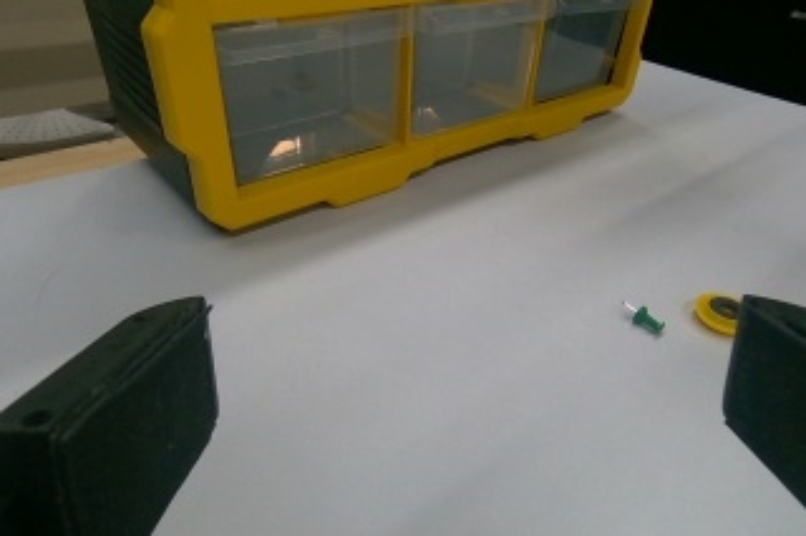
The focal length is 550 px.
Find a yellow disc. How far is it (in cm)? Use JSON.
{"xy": [716, 305], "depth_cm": 26.5}
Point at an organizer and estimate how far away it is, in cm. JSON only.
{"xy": [300, 89], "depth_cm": 29.1}
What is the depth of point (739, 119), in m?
0.497
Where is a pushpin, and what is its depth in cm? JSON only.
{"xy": [643, 318], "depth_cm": 25.7}
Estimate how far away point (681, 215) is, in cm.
34.9
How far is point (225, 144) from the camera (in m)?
0.264
